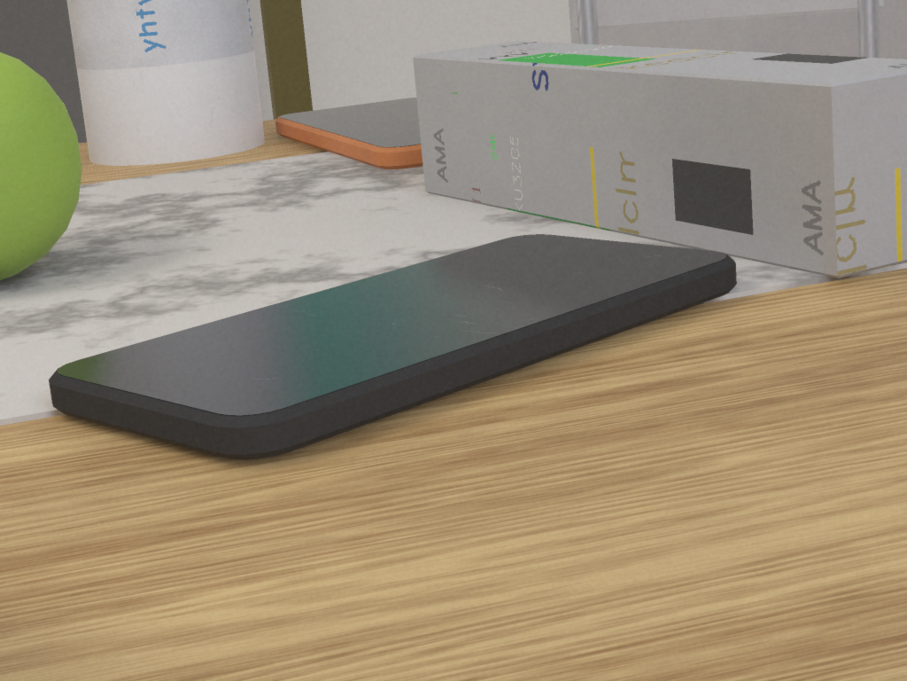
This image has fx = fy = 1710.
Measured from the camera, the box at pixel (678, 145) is 45 cm away.
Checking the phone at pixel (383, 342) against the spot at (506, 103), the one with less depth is the phone at pixel (383, 342).
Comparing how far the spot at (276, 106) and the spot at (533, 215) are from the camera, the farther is the spot at (276, 106).
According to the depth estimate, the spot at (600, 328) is 36 cm from the camera.
